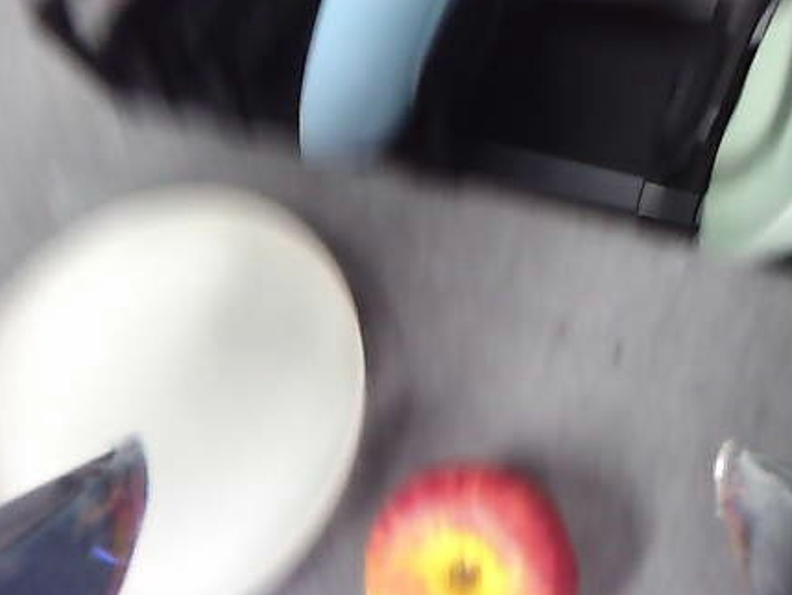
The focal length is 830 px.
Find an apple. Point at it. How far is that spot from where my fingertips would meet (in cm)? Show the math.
Where the fingertips would meet: pixel (438, 464), depth ≈ 13.4 cm
Apple: pixel (471, 560), depth ≈ 25.8 cm
Forward = object depth - fingertip depth = 25.8 - 13.4 = 12.4 cm
Right of the fingertips ≈ 1.0 cm
Down from the fingertips ≈ 5.4 cm
Distance = sqrt(forward^2 + right^2 + down^2) = sqrt(12.4^2 + 1.0^2 + 5.4^2) = 13.6 cm
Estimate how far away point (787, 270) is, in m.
0.329
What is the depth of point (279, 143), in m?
0.429
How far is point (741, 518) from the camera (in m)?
0.126
